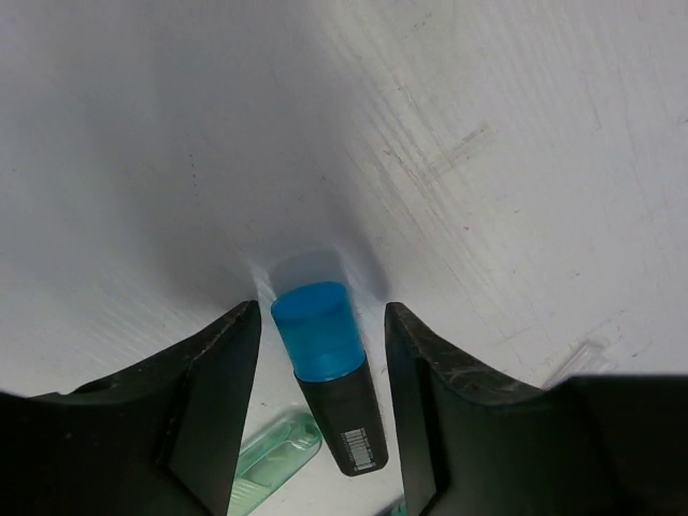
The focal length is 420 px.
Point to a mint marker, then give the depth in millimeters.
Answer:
[274,457], 184 millimeters

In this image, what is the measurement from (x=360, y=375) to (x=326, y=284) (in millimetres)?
36

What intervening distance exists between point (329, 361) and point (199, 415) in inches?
2.58

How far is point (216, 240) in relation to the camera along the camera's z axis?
13.4cm

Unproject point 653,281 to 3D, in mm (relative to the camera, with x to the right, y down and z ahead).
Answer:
(128, 8, 169)

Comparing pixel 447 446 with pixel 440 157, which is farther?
pixel 440 157

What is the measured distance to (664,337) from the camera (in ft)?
0.616

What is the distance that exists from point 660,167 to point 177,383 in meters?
0.162

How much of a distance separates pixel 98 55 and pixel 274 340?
0.104m

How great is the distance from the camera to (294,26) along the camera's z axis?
10.6 centimetres

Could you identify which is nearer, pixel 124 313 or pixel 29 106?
pixel 29 106

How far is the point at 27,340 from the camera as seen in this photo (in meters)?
0.144

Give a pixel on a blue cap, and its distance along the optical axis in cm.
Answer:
(328, 366), 14.5 cm

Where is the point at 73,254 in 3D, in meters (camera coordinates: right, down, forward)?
(-0.081, -0.002, 0.130)

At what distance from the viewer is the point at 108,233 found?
0.128m

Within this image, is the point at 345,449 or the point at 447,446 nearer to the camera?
the point at 447,446

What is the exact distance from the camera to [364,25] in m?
0.108

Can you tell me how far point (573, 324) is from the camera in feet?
0.576

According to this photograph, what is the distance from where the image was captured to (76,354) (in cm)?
15.0
